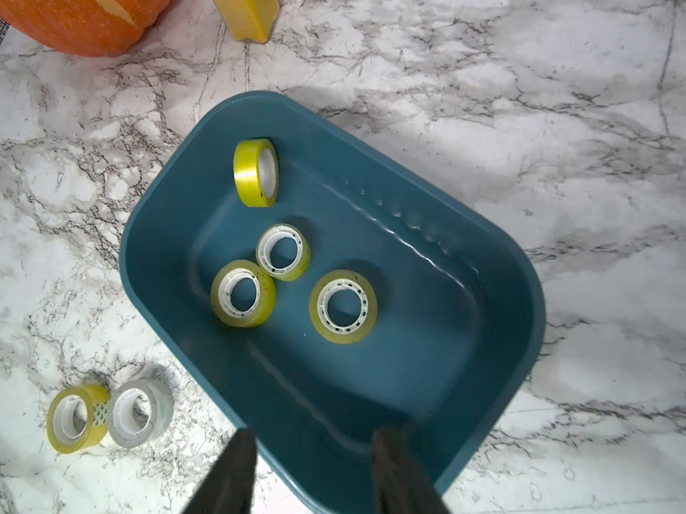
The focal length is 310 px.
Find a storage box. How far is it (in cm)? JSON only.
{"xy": [410, 348], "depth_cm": 22.0}
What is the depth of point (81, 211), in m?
0.327
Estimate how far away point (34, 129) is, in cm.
37.2
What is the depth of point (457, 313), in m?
0.216
